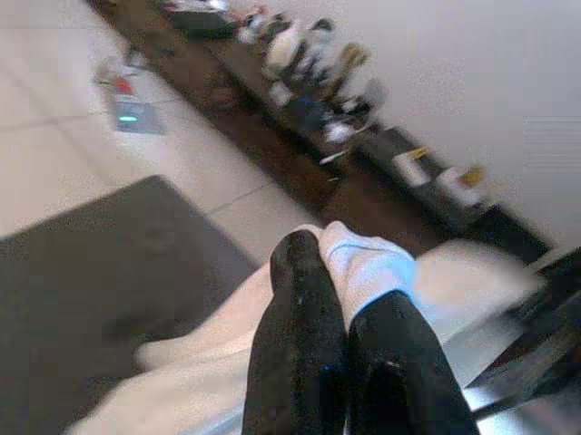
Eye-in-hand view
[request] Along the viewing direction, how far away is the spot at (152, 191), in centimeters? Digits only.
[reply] 71.0
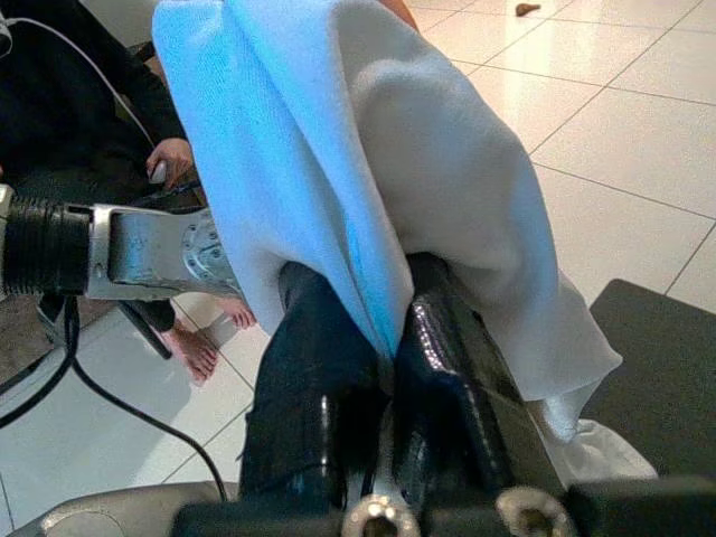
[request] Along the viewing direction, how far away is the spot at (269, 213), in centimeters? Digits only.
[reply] 7.2
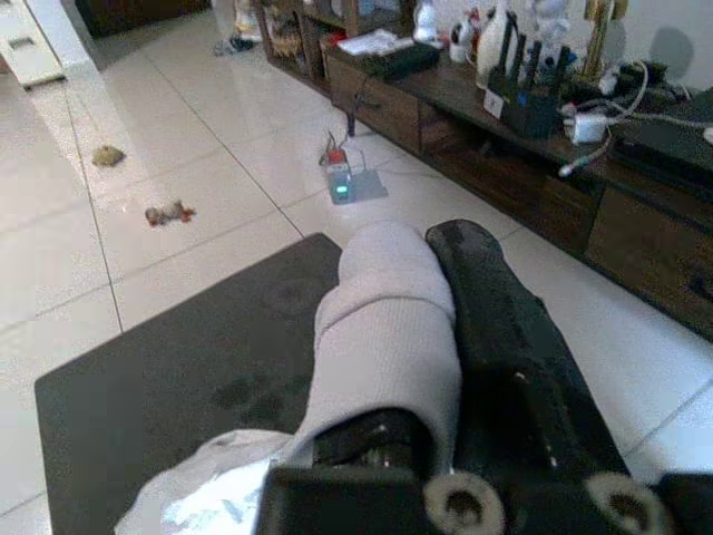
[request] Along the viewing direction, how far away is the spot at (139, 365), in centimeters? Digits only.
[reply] 62.1
